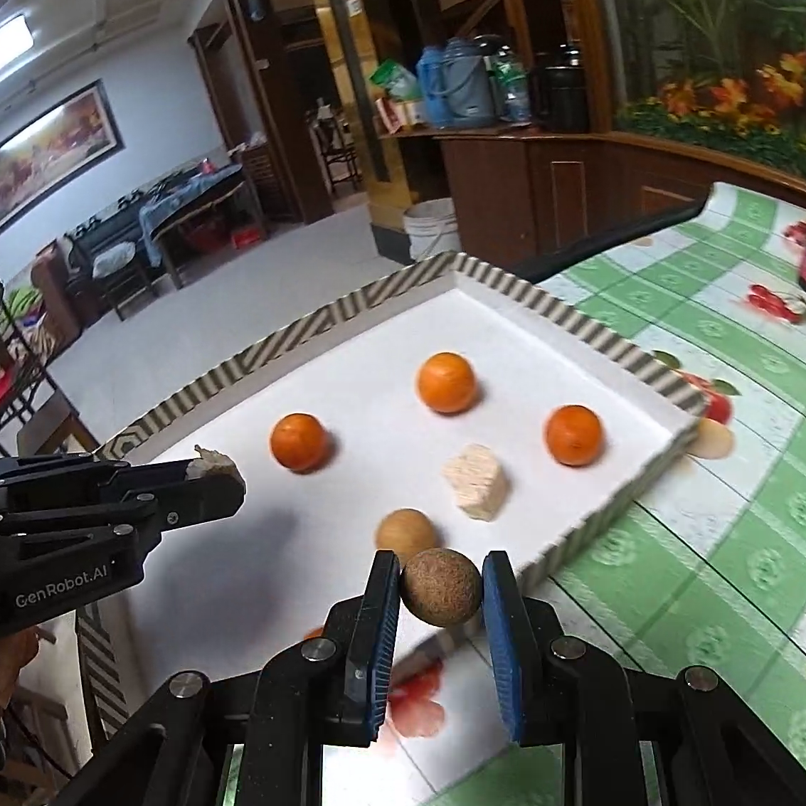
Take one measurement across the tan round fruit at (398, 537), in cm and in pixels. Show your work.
Real size ≈ 2.5 cm
Opposite edges: (379, 548), (429, 520)
Apparent size = √((429 - 379)² + (548 - 520)²) = 57 px
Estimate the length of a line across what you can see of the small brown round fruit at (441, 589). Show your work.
Real size ≈ 2.2 cm
Opposite edges: (441, 548), (441, 627)
Apparent size = 627 - 548 = 79 px
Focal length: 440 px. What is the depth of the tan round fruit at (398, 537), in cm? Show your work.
Depth = focal length · real size / apparent size = 440 · 2.5 / 57 = 19.3 cm
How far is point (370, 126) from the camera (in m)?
1.65
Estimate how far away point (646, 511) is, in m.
0.20
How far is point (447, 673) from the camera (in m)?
0.17
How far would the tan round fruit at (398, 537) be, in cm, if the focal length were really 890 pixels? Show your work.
Depth = focal length · real size / apparent size = 890 · 2.5 / 57 = 39.0 cm
